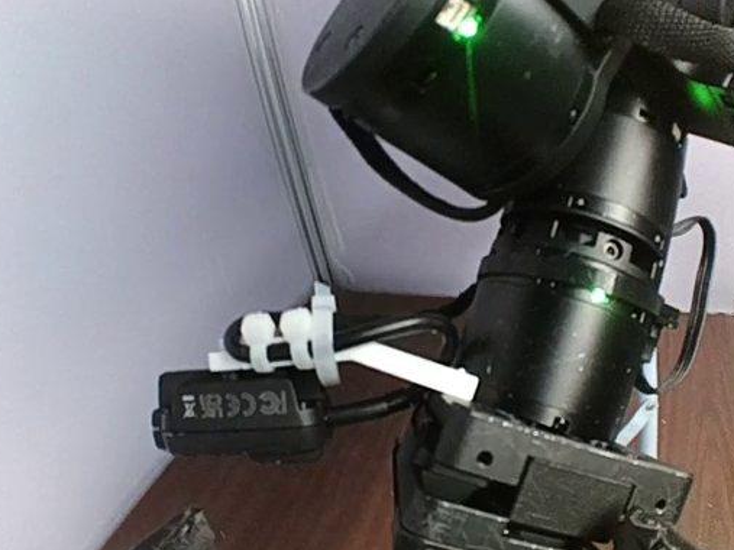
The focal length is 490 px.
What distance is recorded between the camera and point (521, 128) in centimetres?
10.1

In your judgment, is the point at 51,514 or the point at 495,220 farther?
the point at 495,220

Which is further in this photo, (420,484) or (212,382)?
(212,382)

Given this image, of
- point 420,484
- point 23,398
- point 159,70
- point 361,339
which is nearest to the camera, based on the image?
point 420,484

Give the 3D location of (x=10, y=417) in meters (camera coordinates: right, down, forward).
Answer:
(-0.378, 0.144, 0.406)

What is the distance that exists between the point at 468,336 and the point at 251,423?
0.213 ft

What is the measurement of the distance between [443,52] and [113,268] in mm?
545

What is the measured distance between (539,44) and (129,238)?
0.563 metres

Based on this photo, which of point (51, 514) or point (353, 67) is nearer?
point (353, 67)

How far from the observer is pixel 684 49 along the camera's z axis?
96 mm

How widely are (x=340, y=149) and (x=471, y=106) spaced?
694 mm

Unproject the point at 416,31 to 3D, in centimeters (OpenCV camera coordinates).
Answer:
(0.9, -4.6, 8.4)

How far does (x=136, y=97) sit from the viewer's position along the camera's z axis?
0.541 meters

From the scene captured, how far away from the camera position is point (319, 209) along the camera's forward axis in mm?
837

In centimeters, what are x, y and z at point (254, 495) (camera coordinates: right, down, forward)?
(-12.8, 24.1, 49.0)

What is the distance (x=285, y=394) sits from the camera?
12.4cm

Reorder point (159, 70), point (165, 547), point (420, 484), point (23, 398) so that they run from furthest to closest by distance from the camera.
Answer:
point (159, 70) > point (23, 398) > point (420, 484) > point (165, 547)

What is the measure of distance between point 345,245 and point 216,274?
0.261 metres

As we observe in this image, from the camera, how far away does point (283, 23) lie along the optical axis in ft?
2.266

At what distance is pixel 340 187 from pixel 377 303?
202mm

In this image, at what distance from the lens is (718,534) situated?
12.15 inches

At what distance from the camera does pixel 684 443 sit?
405mm

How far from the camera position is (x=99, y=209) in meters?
0.510
